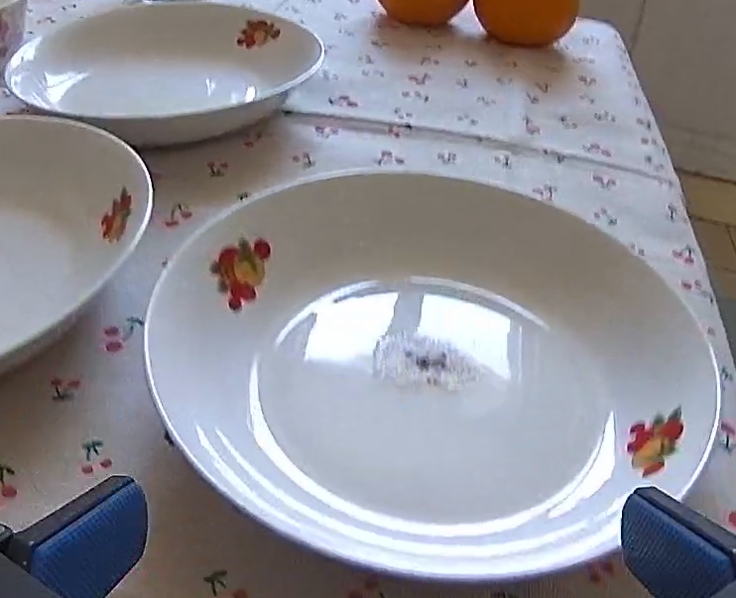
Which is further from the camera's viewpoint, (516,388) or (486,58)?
(486,58)

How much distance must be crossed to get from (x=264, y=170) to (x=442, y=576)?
247 millimetres

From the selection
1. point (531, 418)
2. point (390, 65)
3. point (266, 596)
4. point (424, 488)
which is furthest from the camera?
point (390, 65)

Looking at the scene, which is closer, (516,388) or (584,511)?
(584,511)

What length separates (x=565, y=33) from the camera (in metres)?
0.534

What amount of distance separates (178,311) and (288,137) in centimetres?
18.0

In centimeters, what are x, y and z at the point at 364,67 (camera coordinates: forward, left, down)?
(46.9, 0.3, -15.1)

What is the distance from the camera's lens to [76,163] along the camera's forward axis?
306 mm

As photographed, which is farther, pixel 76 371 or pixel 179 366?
pixel 76 371

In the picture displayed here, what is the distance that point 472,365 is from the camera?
9.96 inches

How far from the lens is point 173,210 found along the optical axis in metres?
0.320

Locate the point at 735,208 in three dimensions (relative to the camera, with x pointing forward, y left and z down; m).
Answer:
(1.380, -0.752, -0.189)

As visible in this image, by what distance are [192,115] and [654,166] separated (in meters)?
0.258

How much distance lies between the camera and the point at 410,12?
21.08 inches

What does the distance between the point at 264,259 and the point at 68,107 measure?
0.204 metres

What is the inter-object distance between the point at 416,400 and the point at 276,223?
85mm

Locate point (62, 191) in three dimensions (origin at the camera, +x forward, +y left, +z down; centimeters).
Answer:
(30.4, 13.4, -4.7)

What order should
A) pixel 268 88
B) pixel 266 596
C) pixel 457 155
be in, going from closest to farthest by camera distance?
pixel 266 596
pixel 457 155
pixel 268 88

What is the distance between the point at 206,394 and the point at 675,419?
14.5 cm

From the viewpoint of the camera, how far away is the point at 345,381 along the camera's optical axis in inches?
9.65

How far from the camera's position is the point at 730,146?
1.308 meters

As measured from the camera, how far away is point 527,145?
1.307 feet

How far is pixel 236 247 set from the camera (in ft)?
0.852
